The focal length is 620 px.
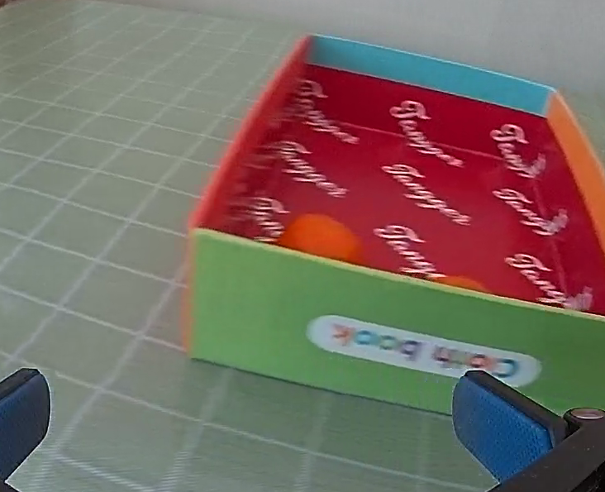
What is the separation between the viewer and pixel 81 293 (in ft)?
0.777

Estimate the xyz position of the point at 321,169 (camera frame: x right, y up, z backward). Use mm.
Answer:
(11, 42, -345)

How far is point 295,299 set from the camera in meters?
0.191

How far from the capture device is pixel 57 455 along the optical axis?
17.0cm

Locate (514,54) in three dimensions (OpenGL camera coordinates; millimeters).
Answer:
(214, 188, -573)

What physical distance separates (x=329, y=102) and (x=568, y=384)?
0.838 ft

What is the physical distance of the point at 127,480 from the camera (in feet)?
0.550

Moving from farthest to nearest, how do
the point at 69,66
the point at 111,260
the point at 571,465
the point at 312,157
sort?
the point at 69,66 → the point at 312,157 → the point at 111,260 → the point at 571,465

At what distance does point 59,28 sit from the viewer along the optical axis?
19.97 inches

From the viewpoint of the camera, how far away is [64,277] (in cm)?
24.2

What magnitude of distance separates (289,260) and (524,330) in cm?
7.6

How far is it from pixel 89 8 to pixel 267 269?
1.643 feet

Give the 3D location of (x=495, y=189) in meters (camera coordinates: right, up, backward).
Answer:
(0.116, 0.033, -0.357)

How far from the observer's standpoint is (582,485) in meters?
0.076

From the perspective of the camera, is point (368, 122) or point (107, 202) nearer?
point (107, 202)

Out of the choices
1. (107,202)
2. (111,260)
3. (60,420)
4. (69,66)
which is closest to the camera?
(60,420)

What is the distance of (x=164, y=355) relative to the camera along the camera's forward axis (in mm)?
217

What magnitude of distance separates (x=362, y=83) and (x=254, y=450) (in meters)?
0.265

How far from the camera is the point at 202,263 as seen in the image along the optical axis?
0.190 m

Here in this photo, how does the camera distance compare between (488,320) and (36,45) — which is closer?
(488,320)

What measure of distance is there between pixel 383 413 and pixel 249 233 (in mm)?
112

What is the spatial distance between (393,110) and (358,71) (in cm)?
3.4
